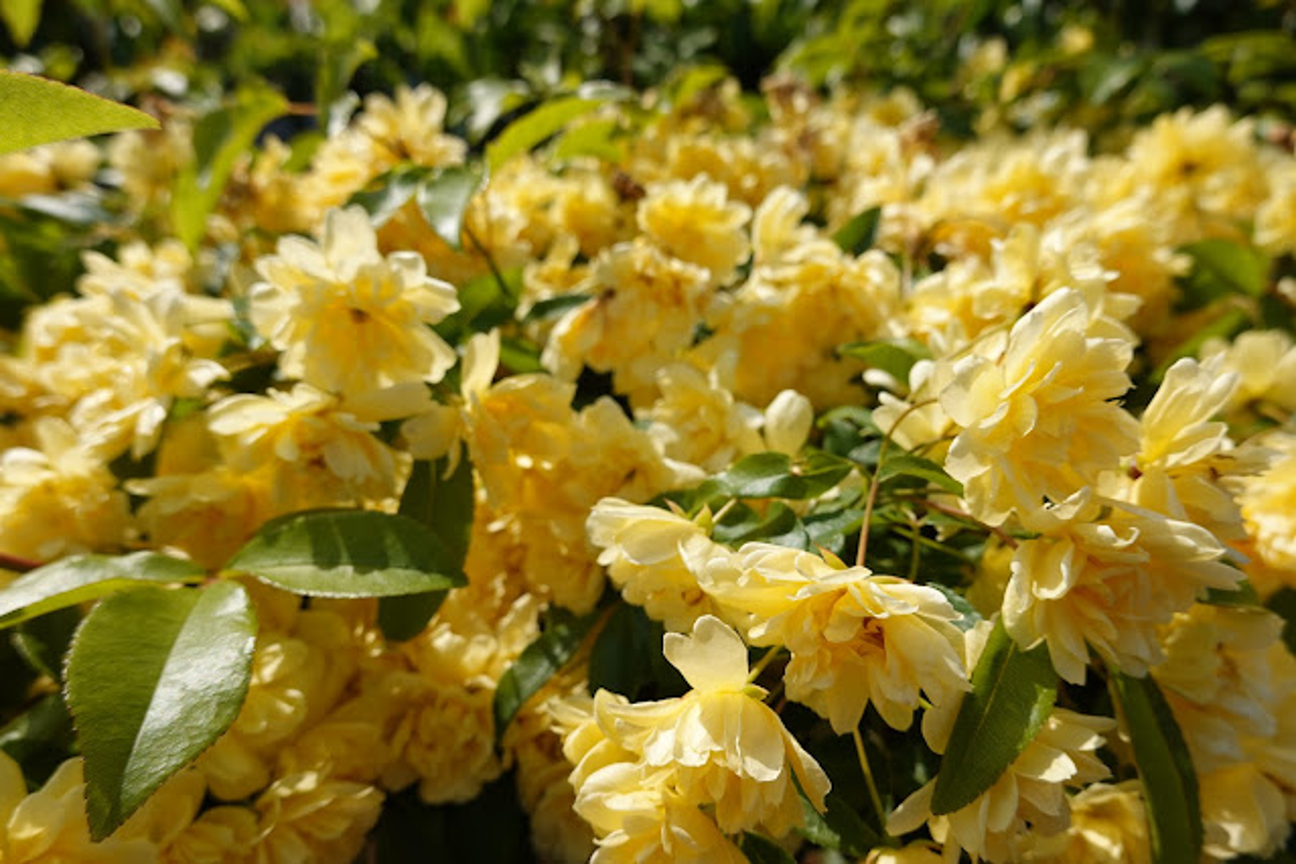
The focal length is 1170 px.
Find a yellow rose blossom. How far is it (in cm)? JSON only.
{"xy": [844, 633], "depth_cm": 11.6}
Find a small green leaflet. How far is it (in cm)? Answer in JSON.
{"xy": [155, 688], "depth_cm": 13.0}
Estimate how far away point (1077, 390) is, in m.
0.122
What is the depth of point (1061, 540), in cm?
12.4
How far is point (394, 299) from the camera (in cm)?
15.3
